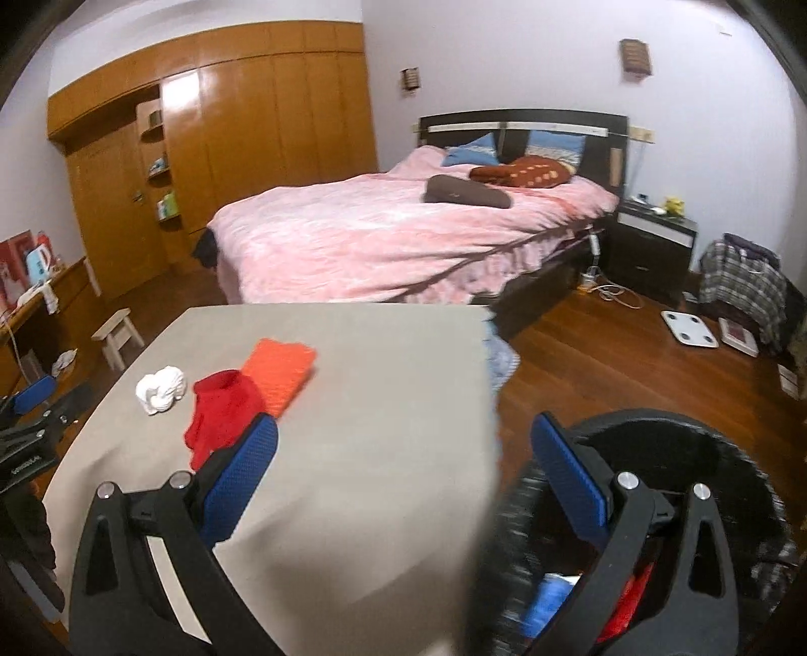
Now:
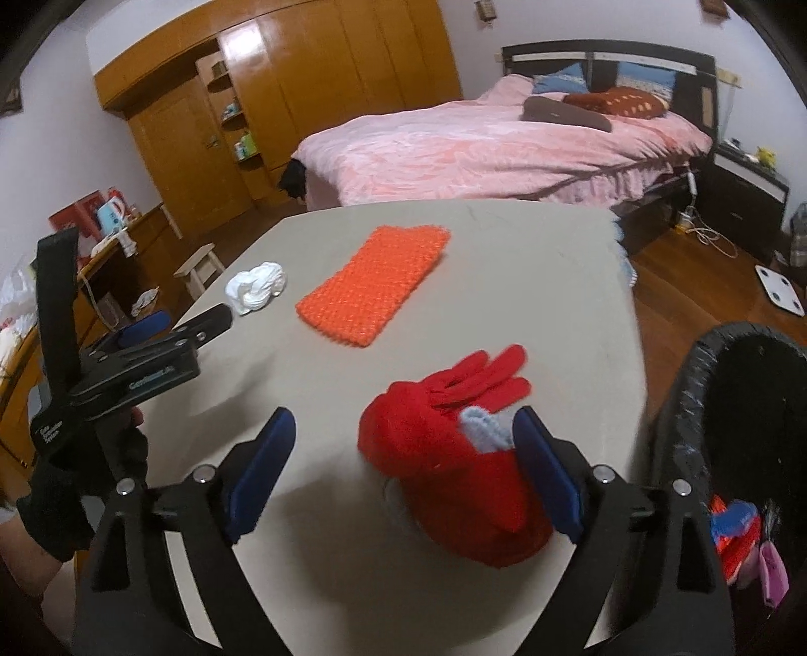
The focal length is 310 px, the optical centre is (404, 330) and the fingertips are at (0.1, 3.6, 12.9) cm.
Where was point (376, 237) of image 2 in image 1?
[257, 350]
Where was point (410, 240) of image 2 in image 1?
[285, 357]
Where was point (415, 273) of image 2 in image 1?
[287, 390]
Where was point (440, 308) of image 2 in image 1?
[308, 424]
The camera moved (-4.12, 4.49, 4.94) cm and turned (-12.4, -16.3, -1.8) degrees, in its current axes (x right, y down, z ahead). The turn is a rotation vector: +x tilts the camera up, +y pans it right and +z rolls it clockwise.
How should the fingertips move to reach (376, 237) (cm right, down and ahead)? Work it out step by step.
In image 1: (257, 350)
Lens distortion: too large to triangulate
Depth by eye: about 33.8 cm
Right of the camera: about -3.3 cm
Down from the camera: about -10.6 cm
Offset = (right, down, depth) - fingertips = (-3.3, -10.6, 33.8) - (0.1, 3.6, 12.9) = (-3.4, -14.2, 20.9) cm
Between the fingers? no
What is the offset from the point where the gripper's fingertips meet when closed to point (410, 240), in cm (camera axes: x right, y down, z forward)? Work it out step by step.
In image 1: (285, 357)
Lens distortion: too large to triangulate
Depth by eye: about 30.4 cm
Right of the camera: about 0.6 cm
Down from the camera: about -9.1 cm
Offset = (right, down, depth) - fingertips = (0.6, -9.1, 30.4) - (0.1, 3.6, 12.9) = (0.5, -12.7, 17.5) cm
Between the fingers? no
